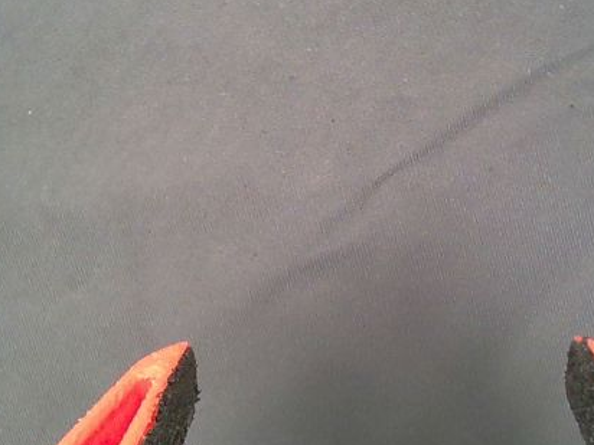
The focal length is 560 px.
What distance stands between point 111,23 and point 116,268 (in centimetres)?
8.5

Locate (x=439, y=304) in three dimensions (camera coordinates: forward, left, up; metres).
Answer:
(0.198, -0.051, -0.030)

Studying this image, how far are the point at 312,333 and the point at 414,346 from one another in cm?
3.7

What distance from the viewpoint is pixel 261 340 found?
0.20 m

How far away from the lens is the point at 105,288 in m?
0.20

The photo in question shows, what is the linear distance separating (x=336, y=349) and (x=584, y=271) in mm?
94

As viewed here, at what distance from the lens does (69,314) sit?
0.20 meters

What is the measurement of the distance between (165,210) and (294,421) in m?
0.09

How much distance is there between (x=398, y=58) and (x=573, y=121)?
6.5cm

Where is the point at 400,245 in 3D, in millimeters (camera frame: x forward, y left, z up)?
(197, -37, -8)

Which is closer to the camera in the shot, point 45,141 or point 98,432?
point 98,432

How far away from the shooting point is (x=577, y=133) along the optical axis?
0.622 ft

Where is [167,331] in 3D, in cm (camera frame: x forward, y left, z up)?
(20.4, 4.6, -4.0)

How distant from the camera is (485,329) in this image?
197mm

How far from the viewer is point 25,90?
19.9 centimetres

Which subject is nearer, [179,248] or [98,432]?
[98,432]

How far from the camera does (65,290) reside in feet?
0.67

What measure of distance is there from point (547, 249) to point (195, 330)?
0.13m

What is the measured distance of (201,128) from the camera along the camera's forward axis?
0.20m

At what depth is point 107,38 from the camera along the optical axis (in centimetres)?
19.6
